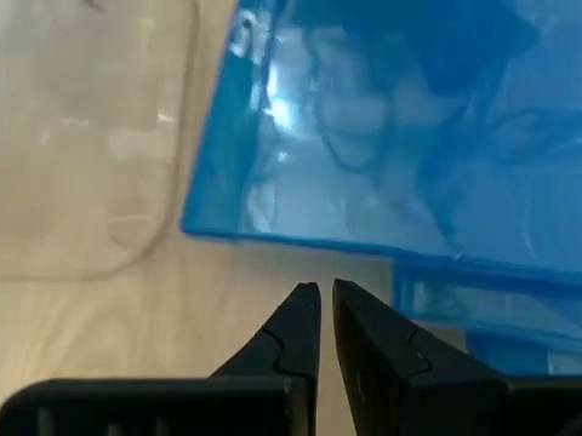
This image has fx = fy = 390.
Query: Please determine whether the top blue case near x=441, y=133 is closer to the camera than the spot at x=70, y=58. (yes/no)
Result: Yes
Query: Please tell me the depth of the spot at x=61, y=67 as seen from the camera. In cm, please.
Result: Roughly 17.0 cm from the viewpoint.
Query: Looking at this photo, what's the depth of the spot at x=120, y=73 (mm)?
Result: 167 mm from the camera.
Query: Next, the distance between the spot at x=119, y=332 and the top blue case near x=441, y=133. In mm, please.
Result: That's roughly 131 mm.
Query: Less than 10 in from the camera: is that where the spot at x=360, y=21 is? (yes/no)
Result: Yes
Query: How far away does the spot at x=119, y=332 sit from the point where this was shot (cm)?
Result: Close to 13.2 cm.
